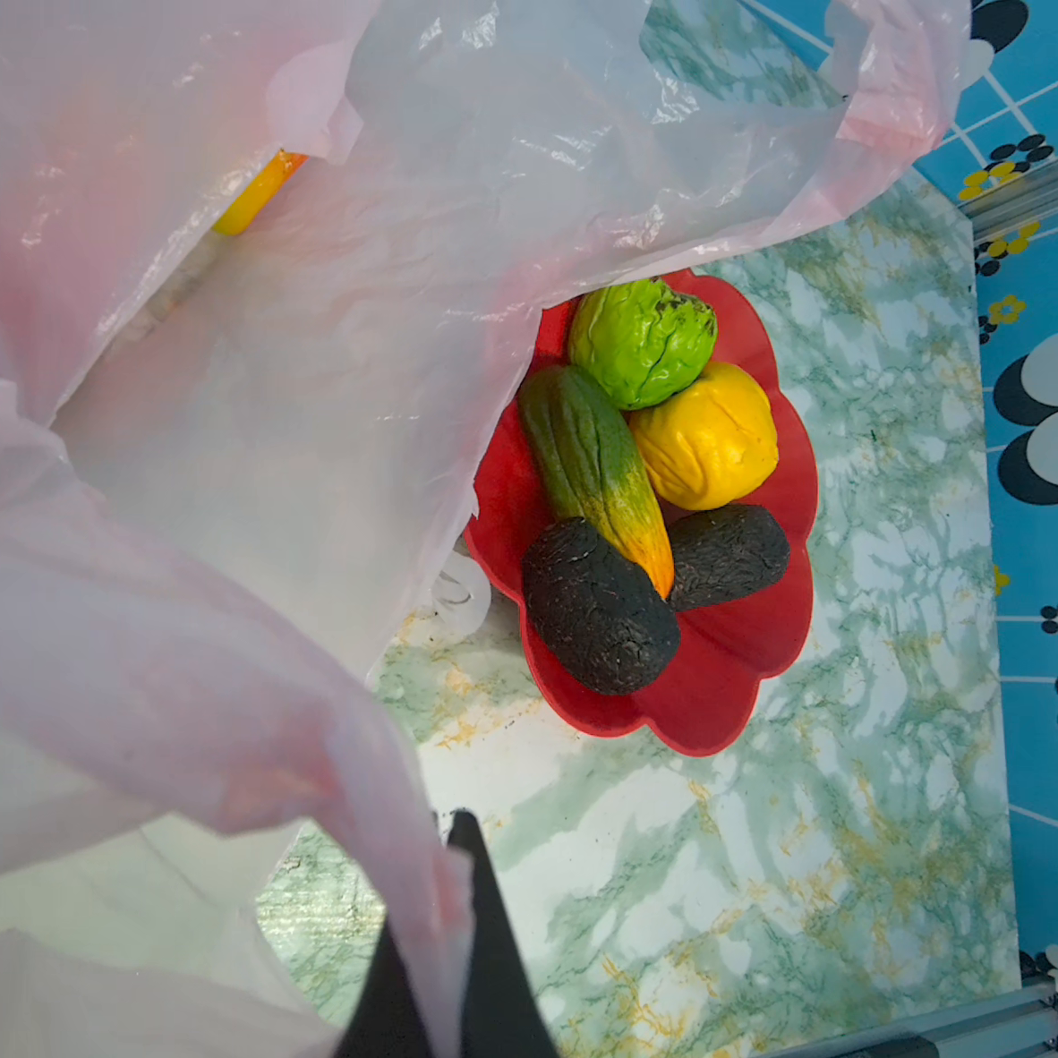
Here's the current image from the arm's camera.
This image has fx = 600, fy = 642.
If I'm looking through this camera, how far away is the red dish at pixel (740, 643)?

0.343 m or so.

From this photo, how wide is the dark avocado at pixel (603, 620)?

0.054 m wide.

